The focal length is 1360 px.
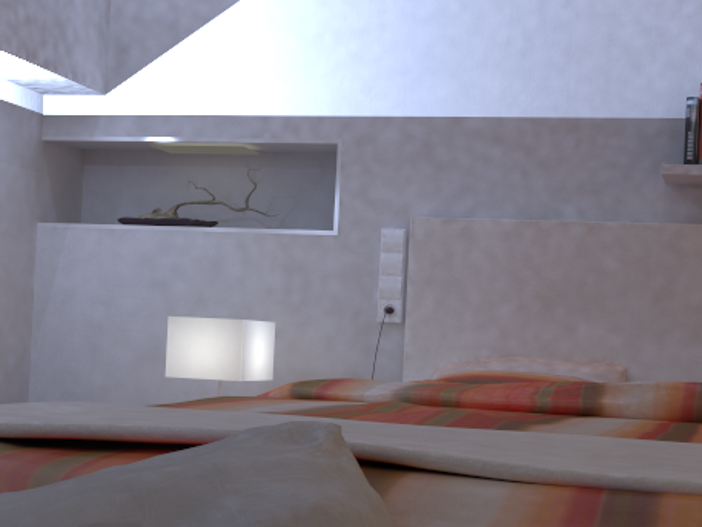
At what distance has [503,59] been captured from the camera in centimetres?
412

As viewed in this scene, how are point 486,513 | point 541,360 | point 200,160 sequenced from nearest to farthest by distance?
point 486,513, point 541,360, point 200,160

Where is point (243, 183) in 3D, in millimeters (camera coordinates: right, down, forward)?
(-363, -269, 4646)

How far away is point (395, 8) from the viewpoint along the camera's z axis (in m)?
4.23

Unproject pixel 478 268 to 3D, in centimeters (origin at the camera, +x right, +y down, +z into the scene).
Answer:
(37, 1, 399)

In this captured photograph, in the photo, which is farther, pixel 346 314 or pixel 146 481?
pixel 346 314

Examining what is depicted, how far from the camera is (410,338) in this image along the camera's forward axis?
13.2 ft

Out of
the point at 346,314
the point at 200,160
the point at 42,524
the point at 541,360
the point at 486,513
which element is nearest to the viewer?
the point at 42,524

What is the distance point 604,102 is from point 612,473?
2.95 m

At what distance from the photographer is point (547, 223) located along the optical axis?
395 cm

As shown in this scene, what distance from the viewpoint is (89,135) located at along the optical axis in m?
4.48

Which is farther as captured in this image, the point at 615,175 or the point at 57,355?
the point at 57,355

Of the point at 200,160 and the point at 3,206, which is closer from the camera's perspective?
the point at 3,206

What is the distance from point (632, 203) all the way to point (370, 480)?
2898 millimetres

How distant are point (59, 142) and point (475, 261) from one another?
60.8 inches

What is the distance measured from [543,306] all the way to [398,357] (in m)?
0.49

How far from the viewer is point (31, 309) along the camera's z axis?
177 inches

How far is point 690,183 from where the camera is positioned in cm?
391

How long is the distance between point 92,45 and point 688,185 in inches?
75.0

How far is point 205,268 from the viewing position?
434 cm

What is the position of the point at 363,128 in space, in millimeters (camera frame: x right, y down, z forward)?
(39, -415, 4229)

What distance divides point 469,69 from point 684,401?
1.64 m

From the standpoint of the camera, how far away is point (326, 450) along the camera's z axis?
3.76ft
